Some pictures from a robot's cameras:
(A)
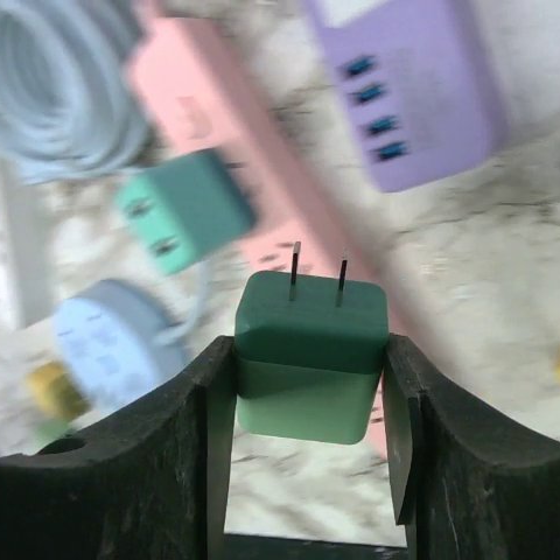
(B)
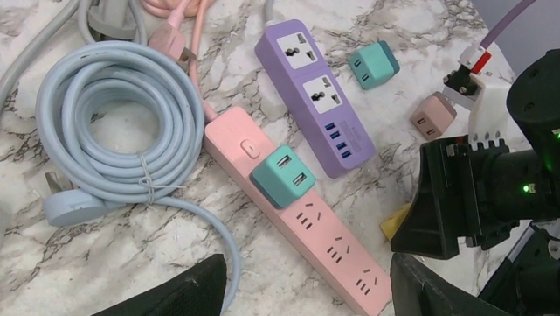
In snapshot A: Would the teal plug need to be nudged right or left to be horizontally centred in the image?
Right.

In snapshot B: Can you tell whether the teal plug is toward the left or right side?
Right.

